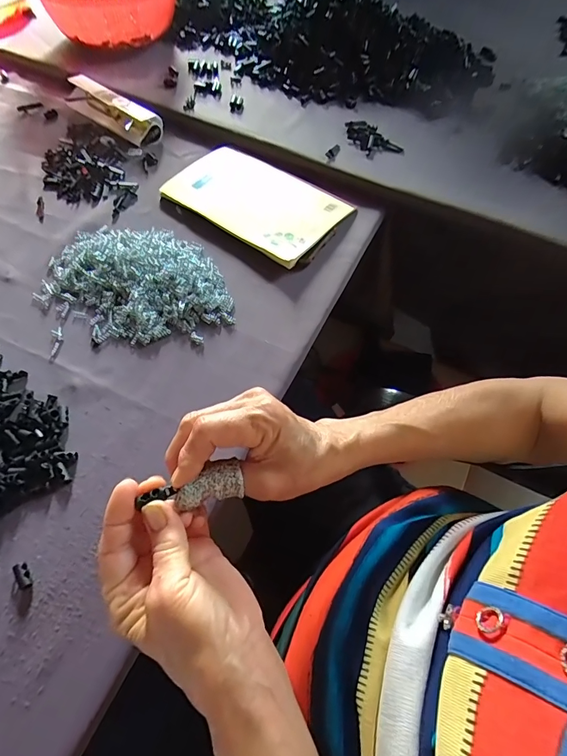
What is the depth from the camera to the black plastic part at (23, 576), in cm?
29.5
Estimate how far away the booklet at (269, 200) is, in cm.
48.8
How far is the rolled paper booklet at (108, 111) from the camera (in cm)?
55.4
